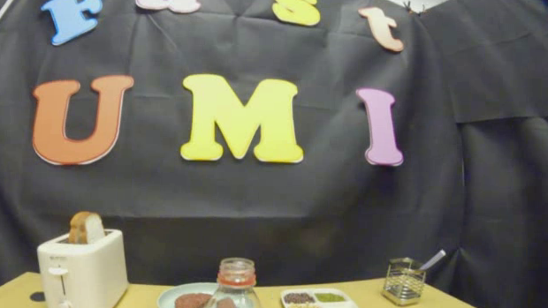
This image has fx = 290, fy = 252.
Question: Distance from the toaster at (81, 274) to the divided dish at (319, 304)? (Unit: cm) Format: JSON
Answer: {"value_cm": 47.1}

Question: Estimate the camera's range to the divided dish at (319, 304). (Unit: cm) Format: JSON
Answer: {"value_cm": 52.0}

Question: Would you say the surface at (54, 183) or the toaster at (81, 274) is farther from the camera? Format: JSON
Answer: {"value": "surface at (54, 183)"}

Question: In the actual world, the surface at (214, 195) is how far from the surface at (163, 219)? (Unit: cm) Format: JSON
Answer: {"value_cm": 14.7}

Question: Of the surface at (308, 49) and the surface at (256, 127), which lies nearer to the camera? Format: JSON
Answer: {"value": "surface at (256, 127)"}

